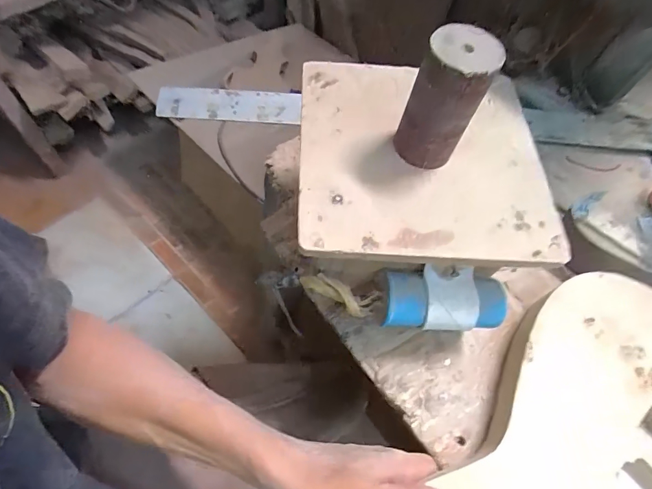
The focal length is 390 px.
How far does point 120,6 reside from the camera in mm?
1020

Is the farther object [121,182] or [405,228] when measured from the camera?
[121,182]

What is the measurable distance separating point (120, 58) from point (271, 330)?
0.88 metres

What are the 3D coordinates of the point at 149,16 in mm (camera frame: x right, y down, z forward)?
(-511, -661, 1122)

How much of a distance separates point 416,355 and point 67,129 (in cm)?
113.1

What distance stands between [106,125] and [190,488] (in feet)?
3.52

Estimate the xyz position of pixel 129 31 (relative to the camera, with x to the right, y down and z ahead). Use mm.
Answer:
(-533, -579, 1049)

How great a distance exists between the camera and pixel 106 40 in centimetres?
107.8

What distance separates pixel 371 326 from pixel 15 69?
1.08m

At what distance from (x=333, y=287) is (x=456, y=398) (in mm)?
154

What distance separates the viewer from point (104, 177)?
1.26 meters

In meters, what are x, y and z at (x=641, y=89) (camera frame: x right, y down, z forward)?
(0.479, -0.236, 0.610)

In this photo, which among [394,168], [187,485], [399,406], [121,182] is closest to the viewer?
[394,168]

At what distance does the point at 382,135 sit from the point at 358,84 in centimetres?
6.3

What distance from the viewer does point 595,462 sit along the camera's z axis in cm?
30.7

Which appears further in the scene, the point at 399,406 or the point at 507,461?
the point at 399,406

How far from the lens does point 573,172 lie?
0.51 metres

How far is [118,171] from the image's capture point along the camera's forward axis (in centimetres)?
128.3

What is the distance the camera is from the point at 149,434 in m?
0.32

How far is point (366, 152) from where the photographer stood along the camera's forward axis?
1.037 feet

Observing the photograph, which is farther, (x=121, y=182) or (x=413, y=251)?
(x=121, y=182)

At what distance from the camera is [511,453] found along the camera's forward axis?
0.31 metres

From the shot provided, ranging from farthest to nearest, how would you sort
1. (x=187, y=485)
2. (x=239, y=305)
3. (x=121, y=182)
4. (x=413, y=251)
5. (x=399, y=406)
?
(x=121, y=182), (x=239, y=305), (x=187, y=485), (x=399, y=406), (x=413, y=251)
